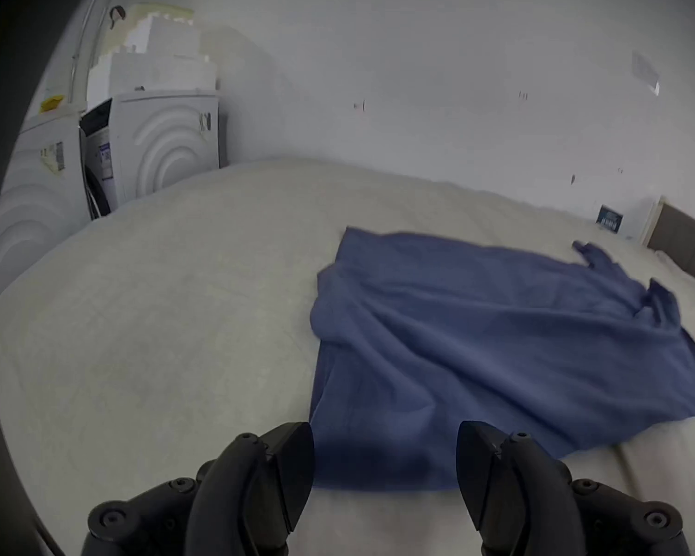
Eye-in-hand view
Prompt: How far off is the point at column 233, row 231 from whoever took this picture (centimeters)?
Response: About 35.2 centimetres.

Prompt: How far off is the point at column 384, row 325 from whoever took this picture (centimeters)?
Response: About 19.6 centimetres.

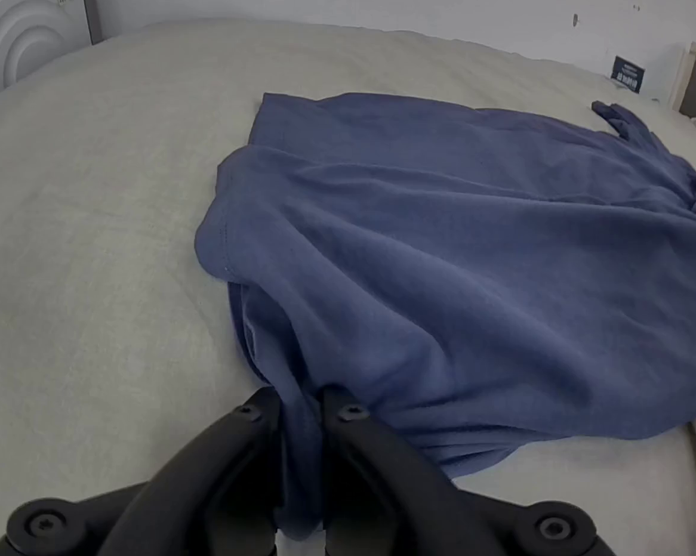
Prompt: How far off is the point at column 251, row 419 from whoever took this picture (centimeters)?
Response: About 8.5 centimetres.

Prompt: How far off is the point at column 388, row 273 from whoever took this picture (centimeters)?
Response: About 14.1 centimetres.

